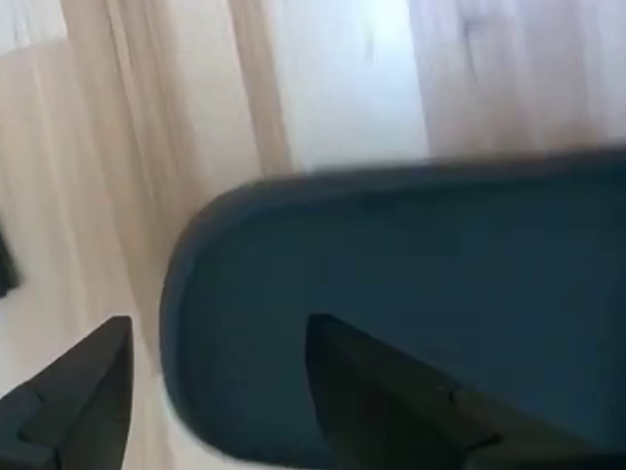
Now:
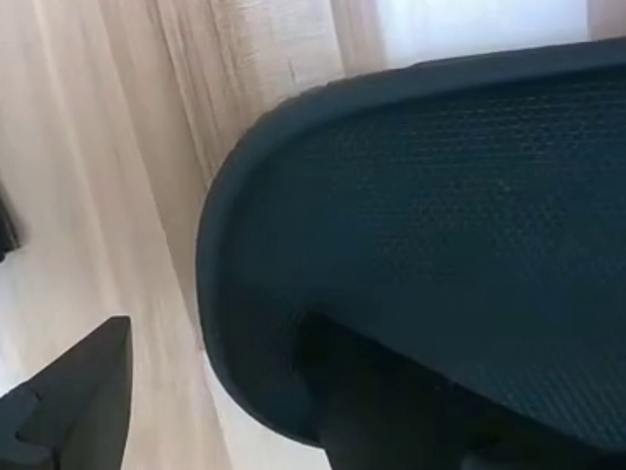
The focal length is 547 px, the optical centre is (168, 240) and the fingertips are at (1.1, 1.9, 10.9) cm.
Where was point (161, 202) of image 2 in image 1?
[130, 260]
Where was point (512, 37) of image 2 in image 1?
[377, 154]
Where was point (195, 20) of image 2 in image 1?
[156, 129]
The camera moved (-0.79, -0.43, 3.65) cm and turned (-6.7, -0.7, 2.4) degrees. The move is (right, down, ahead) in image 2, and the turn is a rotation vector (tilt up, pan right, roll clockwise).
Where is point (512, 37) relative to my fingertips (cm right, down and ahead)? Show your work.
Match in image 1: (377, 154)
Lens distortion: small
With the camera's turn undone = (377, 154) rotated by (6.7, 0.7, -2.4) degrees = (385, 77)
Shift in x = 385 - 512 = -127 px
Pixels from centre = 385 - 168 = 217 px
Depth = (focal length * move right - pixels from centre * move ahead) / shift = (547 * (-0.79) - 217 * 3.65) / (-127) = (-432.13 - 792.05) / (-127) = -1224.18 / (-127) = 9.6 cm
Right of the camera = (x - centre x) * depth / focal length = (512 - 168) * 9.6 / 547 = 6.0 cm
Down from the camera = (y - centre y) * depth / focal length = (37 - 240) * 9.6 / 547 = -3.6 cm
From the fingertips = (right, down, depth) - fingertips = (6.0, -3.6, 9.6) - (1.1, 1.9, 10.9) = (4.9, -5.5, -1.3) cm
Between the fingers? no
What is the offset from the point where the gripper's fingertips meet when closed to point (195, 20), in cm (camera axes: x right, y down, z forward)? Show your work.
Match in image 1: (156, 129)
Lens distortion: small
With the camera's turn undone = (156, 129) rotated by (6.7, 0.7, -2.4) degrees = (156, 61)
Shift in y = 61 - 20 = 41 px
Pixels from centre = 61 - 240 = -179 px
Depth = (focal length * move down - pixels from centre * move ahead) / shift = (547 * (-0.43) - (-179) * 3.65) / 41 = (-235.21 - (-653.35)) / 41 = 418.14 / 41 = 10.2 cm
Right of the camera = (x - centre x) * depth / focal length = (195 - 168) * 10.2 / 547 = 0.5 cm
Down from the camera = (y - centre y) * depth / focal length = (20 - 240) * 10.2 / 547 = -4.1 cm
From the fingertips = (right, down, depth) - fingertips = (0.5, -4.1, 10.2) - (1.1, 1.9, 10.9) = (-0.6, -6.0, -0.7) cm
Between the fingers? no
